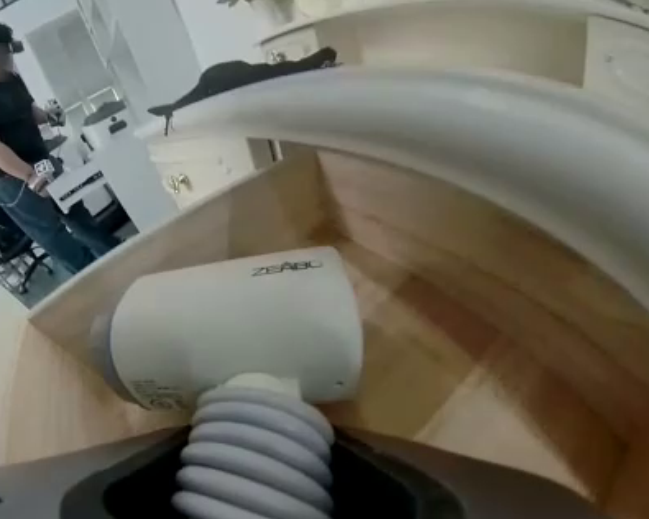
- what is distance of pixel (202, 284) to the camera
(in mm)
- The camera is 87 millimetres from pixel (202, 284).
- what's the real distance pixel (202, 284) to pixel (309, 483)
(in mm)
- About 79 millimetres apart.
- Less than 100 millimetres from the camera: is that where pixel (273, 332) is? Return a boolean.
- true
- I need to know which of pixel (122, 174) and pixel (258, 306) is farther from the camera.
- Pixel (122, 174), by depth.
